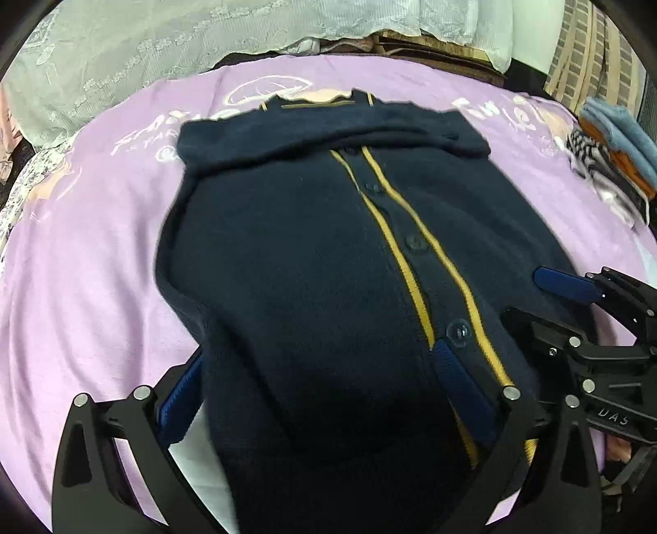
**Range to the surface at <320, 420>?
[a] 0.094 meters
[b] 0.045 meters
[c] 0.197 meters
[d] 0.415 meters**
[a]

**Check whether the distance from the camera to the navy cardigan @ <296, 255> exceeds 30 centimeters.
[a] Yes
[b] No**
[b]

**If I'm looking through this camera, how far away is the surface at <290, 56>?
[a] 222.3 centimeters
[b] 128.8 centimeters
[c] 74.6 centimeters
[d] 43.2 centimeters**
[d]

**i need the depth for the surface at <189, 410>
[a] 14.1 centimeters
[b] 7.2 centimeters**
[b]

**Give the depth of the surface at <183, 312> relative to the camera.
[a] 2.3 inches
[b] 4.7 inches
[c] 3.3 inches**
[b]

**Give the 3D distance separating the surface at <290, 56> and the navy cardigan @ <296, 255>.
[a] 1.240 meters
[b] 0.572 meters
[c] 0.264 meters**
[b]

